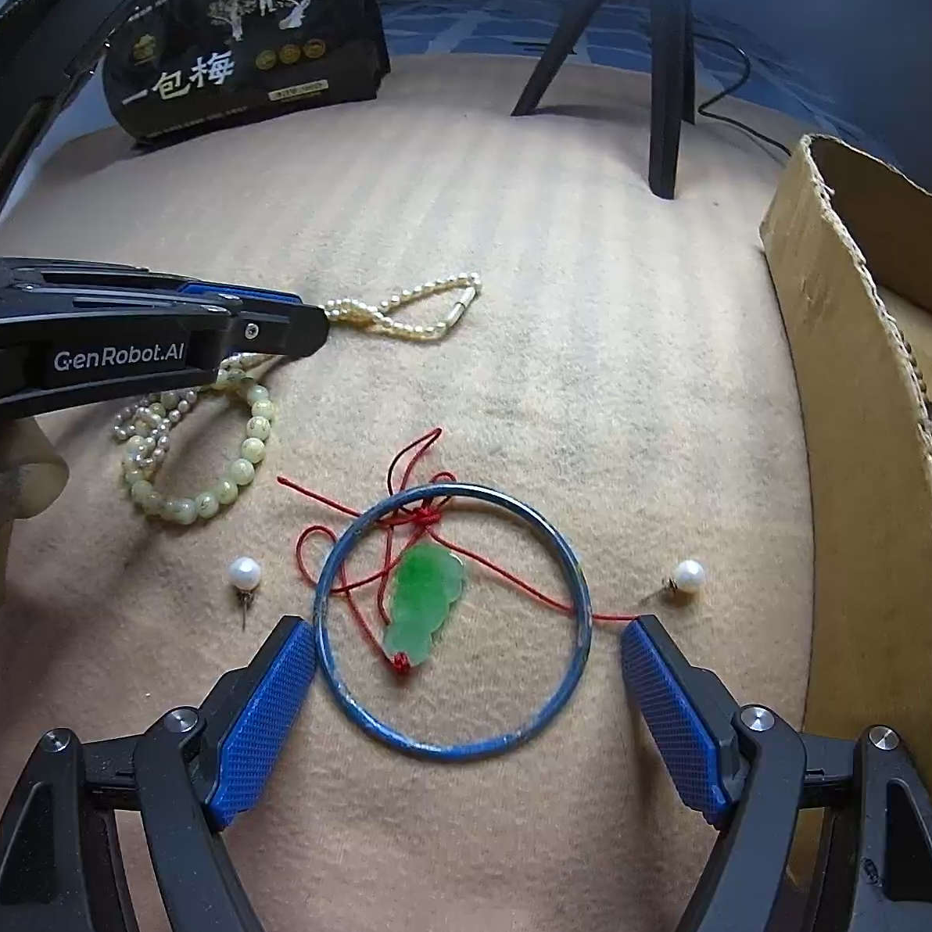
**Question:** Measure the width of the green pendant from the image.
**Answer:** 1.5 cm

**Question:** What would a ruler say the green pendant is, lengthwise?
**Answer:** 3.1 cm

